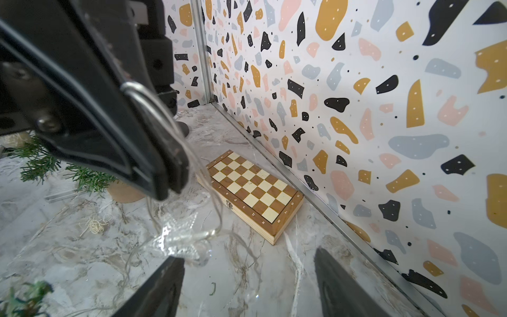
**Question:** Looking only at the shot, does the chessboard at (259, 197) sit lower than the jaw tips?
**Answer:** No.

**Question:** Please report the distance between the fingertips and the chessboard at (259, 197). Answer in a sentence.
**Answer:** The distance separating the chessboard at (259, 197) from the fingertips is 29.7 cm.

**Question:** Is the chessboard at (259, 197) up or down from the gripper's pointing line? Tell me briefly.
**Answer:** The gripper should go down.

